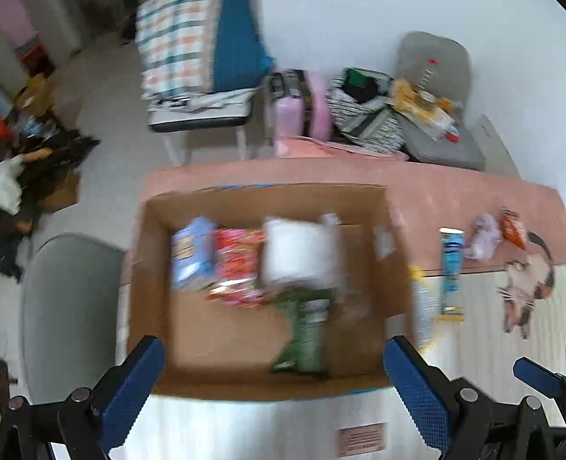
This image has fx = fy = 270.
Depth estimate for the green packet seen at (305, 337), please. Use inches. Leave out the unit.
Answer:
12.6
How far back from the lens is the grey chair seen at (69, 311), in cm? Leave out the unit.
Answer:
32.3
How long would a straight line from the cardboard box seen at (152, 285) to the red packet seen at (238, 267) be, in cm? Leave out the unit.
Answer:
12.7
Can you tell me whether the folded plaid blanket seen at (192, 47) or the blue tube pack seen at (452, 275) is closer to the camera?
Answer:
blue tube pack
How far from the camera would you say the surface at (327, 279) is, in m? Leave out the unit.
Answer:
0.357
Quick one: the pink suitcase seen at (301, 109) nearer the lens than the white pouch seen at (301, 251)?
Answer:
No.
